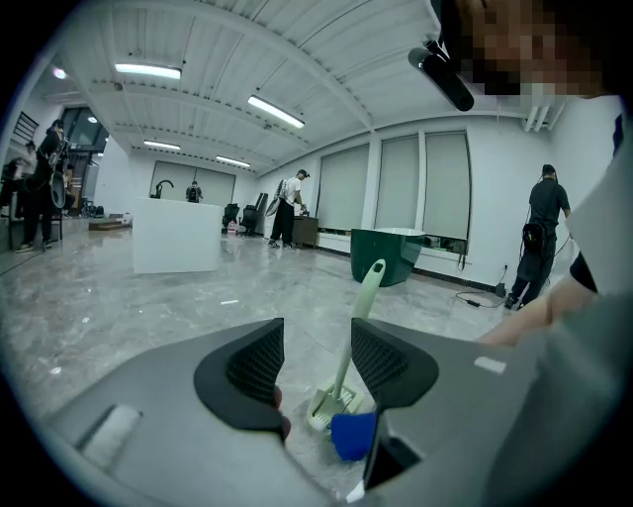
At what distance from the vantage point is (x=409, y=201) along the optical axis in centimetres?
234.6

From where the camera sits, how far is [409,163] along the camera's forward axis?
228.3cm

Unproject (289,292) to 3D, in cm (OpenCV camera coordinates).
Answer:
(-21.3, 30.8, 100.1)

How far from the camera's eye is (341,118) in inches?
97.66

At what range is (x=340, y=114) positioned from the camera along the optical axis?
236.0 cm

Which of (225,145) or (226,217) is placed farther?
(226,217)

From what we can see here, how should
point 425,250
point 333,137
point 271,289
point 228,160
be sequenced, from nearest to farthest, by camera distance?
point 271,289 → point 425,250 → point 333,137 → point 228,160

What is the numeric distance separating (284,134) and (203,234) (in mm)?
3398

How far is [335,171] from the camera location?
347.9cm

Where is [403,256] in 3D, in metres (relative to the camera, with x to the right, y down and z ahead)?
(0.792, 0.081, 1.307)

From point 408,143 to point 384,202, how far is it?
1.302 m

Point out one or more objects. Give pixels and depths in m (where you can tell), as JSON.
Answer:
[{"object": "white counter", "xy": [175, 235]}, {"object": "dark green tub", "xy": [395, 253], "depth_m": 1.230}, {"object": "cable", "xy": [473, 302]}]

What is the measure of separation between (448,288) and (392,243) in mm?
1102

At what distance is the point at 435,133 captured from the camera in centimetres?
186.6

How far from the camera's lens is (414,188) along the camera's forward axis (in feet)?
7.439

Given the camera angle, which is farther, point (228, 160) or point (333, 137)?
point (228, 160)

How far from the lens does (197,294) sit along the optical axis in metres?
0.719

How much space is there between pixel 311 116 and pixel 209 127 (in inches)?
105.83
